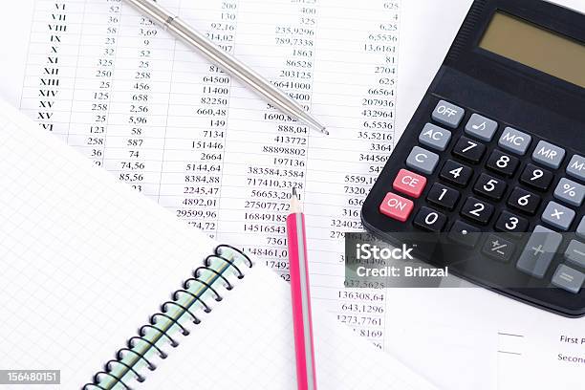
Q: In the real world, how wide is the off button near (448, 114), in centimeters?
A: 1.2cm
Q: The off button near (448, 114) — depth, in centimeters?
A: 46.1cm
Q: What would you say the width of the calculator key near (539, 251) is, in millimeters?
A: 12mm
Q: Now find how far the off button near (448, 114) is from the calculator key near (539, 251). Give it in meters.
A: 0.069m
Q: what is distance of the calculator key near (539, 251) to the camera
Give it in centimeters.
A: 43.7cm
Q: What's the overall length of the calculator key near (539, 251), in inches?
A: 0.8in
